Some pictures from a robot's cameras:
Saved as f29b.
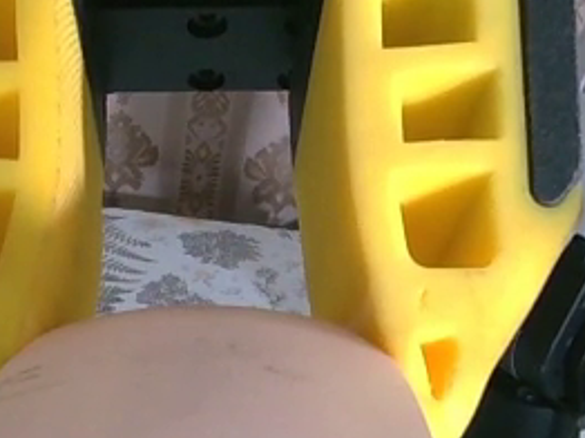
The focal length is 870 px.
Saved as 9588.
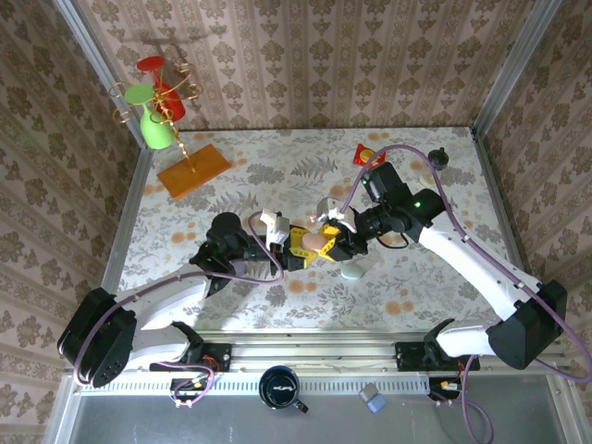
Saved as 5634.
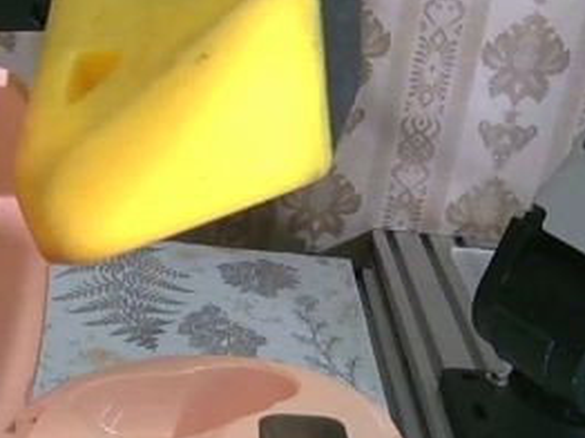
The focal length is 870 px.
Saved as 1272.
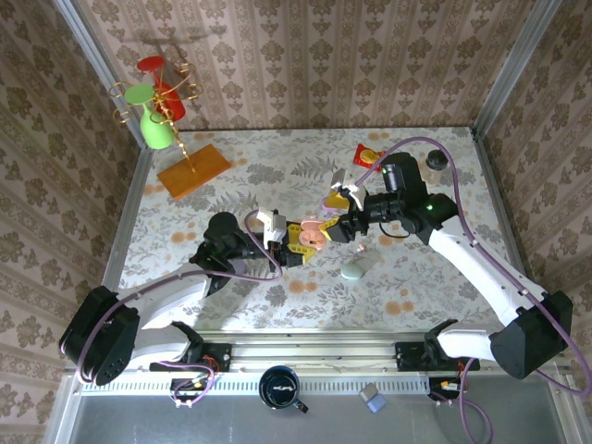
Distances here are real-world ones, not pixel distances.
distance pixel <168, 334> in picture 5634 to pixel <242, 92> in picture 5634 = 492 mm
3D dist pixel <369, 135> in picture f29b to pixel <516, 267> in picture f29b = 21 mm
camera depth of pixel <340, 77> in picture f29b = 96 mm
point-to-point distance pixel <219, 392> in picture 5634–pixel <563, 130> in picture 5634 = 686 mm
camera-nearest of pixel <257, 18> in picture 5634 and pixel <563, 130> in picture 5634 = pixel <257, 18> in picture 5634
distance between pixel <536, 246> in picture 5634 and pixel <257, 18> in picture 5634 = 351 mm
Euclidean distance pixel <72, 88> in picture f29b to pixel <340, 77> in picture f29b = 29 mm
